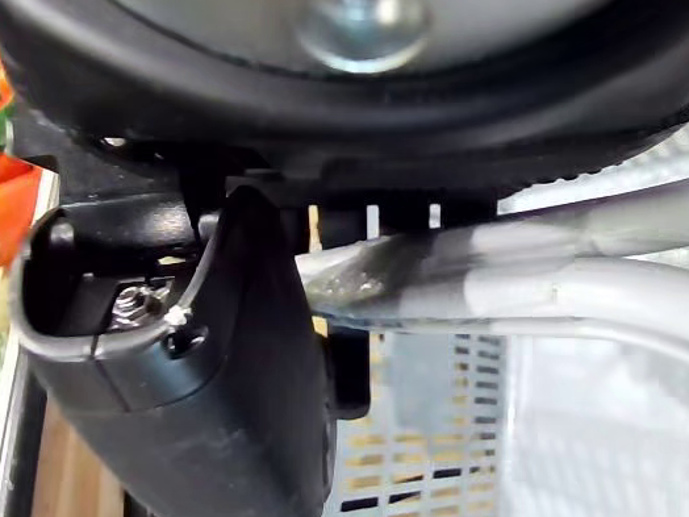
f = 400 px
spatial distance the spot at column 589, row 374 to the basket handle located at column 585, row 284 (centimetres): 24.1
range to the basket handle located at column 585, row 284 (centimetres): 6.9
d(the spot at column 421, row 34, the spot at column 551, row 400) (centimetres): 29.2
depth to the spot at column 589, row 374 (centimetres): 26.6
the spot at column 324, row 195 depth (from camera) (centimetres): 8.1
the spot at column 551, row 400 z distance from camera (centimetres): 27.6
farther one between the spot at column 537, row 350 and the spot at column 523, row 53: spot at column 537, row 350
